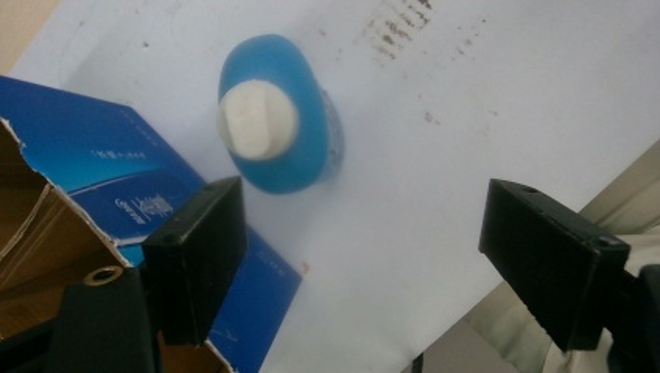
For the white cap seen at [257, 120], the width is 32 millimeters.
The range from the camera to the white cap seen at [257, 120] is 130 millimeters.
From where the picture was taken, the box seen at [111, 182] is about 216 millimeters away.
